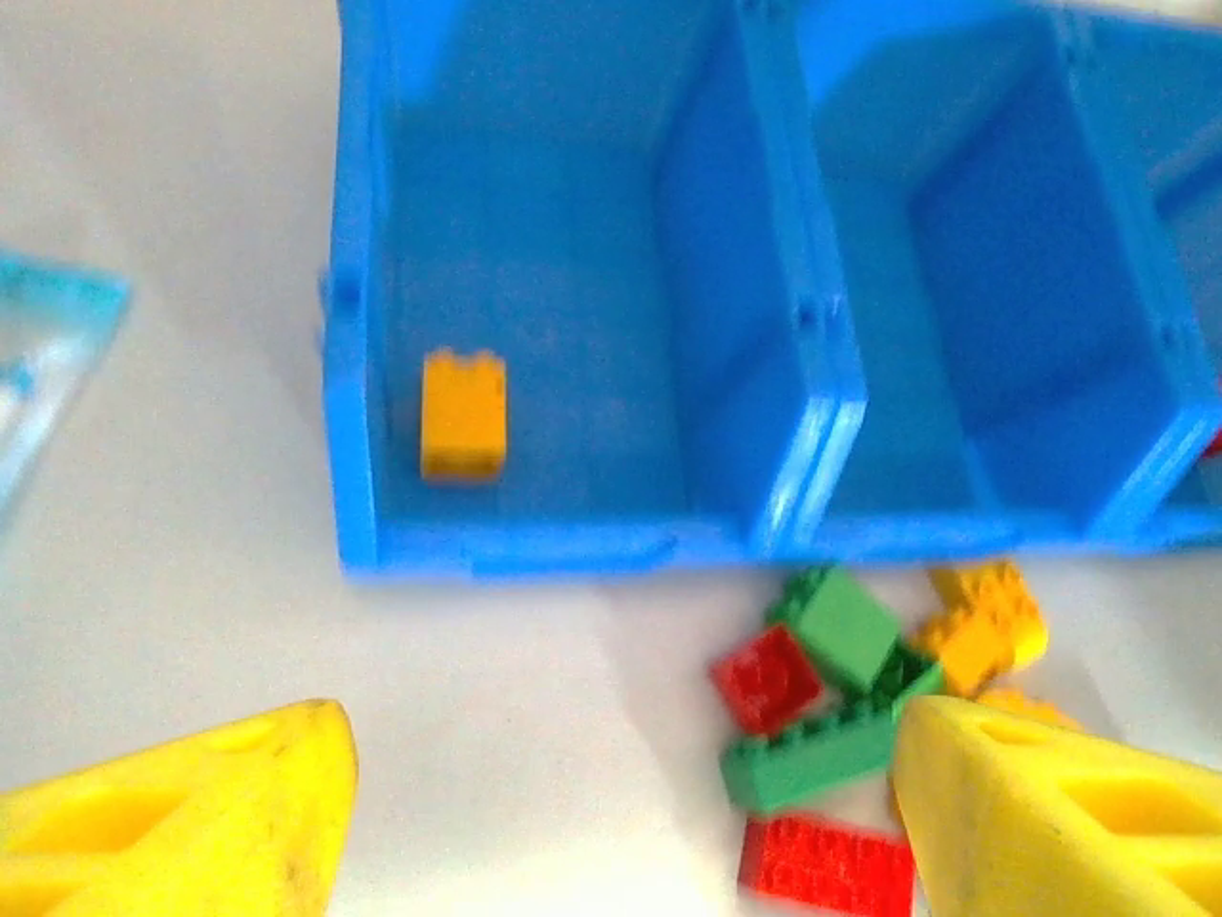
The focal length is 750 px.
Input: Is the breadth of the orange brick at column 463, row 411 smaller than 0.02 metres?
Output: No.
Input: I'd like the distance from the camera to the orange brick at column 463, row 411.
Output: 28.2 centimetres.
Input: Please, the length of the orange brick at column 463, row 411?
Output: 4.8 centimetres.
